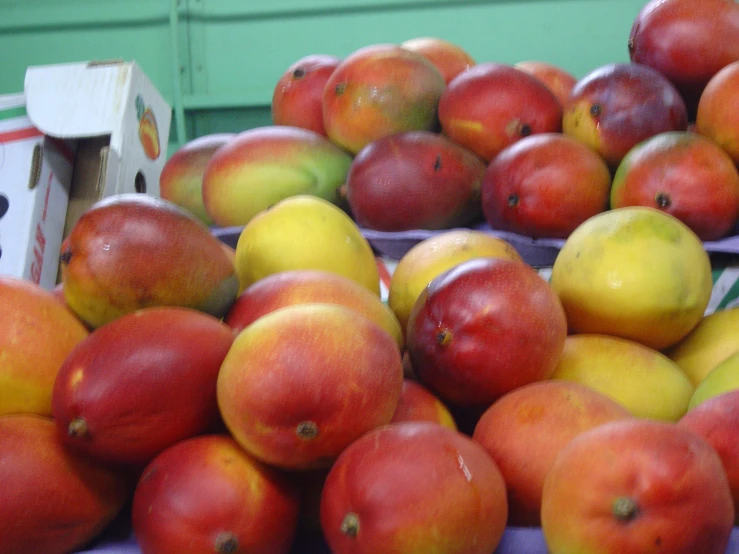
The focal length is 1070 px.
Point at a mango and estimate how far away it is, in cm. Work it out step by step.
Pixel: (309, 384)
Opposite edges: (223, 420), (397, 346)
Size in the image = √((397 - 223)² + (420 - 346)²) = 189 px
True size ≈ 9.0 cm
Distance from the camera = focal length × true size / size in the image = 1070 × 9.0 / 189 = 51.0 cm
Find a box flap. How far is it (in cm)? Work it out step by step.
Pixel: (78, 98)
Opposite edges: (26, 102), (127, 93)
Size in the image = √((127 - 26)² + (102 - 93)²) = 101 px
True size ≈ 8.8 cm
Distance from the camera = focal length × true size / size in the image = 1070 × 8.8 / 101 = 93.2 cm
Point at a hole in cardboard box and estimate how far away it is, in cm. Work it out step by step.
Pixel: (35, 166)
Opposite edges: (32, 189), (39, 144)
Size in the image = √((39 - 32)² + (189 - 144)²) = 46 px
True size ≈ 3.9 cm
Distance from the camera = focal length × true size / size in the image = 1070 × 3.9 / 46 = 90.7 cm
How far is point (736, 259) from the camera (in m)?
0.694
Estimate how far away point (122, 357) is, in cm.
51.9
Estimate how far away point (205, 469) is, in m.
0.508
